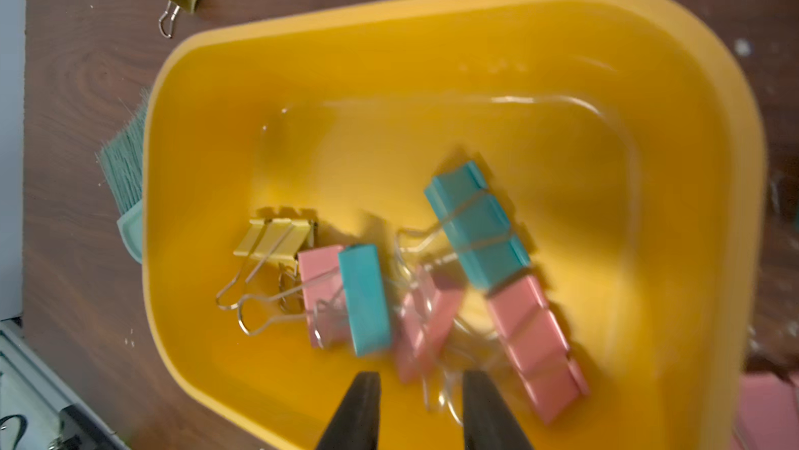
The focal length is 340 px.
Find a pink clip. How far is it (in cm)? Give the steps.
Position in the image: (425, 325)
Opposite edges: (400, 377), (444, 274)
Size in the image = sqrt((444 - 400)^2 + (377 - 274)^2) = 112 px
Actual size: about 5.6 cm
Depth = focal length * actual size / size in the image = 340 * 5.6 / 112 = 17.0 cm
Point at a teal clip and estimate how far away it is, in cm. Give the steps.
Position in the image: (476, 222)
Opposite edges: (449, 240), (504, 212)
Size in the image = sqrt((504 - 449)^2 + (240 - 212)^2) = 62 px
Actual size: about 3.0 cm
Depth = focal length * actual size / size in the image = 340 * 3.0 / 62 = 16.5 cm
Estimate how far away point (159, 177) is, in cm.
18.8
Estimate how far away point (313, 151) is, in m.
0.215
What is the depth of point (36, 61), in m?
0.405
